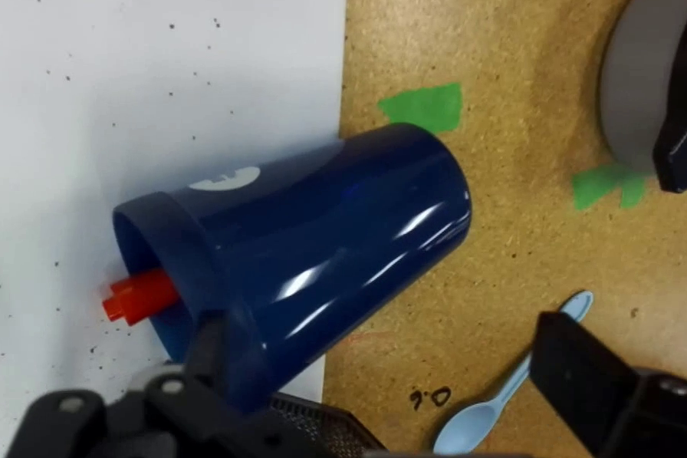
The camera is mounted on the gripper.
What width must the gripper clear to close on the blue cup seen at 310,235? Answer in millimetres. 68 millimetres
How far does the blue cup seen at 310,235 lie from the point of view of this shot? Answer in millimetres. 178 millimetres
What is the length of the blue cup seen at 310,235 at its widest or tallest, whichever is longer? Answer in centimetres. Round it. 13 centimetres
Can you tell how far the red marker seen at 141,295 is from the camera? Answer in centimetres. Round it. 20 centimetres
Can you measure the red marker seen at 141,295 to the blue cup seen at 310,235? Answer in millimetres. 66 millimetres
